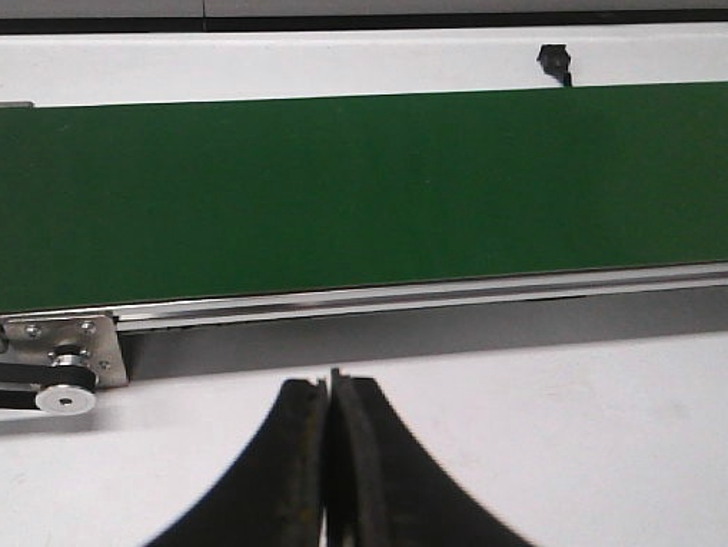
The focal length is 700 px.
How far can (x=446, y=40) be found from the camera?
2.018 ft

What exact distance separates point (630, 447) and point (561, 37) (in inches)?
15.32

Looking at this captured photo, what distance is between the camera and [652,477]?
0.382m

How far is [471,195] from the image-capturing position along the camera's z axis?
0.398m

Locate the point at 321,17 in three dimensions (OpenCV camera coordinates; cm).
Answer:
(-3.7, -22.2, 60.7)

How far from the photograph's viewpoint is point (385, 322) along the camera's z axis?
426 mm

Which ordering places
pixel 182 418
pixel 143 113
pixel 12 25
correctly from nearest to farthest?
pixel 182 418, pixel 143 113, pixel 12 25

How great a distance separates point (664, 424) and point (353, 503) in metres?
0.359

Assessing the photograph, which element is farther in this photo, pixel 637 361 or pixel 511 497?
pixel 637 361

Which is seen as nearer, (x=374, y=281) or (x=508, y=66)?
(x=374, y=281)

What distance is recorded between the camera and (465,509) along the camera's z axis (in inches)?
3.09

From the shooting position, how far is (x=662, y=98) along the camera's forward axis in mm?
467

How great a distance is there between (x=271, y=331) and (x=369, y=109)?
0.492ft

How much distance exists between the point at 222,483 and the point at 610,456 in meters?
0.346

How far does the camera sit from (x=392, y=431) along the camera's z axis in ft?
0.323

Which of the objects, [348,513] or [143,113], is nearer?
[348,513]

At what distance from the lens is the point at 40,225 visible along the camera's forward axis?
356 millimetres

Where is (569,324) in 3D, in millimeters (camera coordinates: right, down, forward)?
(126, 31, 439)

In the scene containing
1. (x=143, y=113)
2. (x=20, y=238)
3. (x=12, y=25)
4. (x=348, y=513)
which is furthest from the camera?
(x=12, y=25)

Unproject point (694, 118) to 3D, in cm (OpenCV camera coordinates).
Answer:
(20.9, -9.8, 45.7)

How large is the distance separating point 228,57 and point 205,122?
180 millimetres

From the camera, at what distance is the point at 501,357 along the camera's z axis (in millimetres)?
419

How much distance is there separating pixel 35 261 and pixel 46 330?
0.037 metres
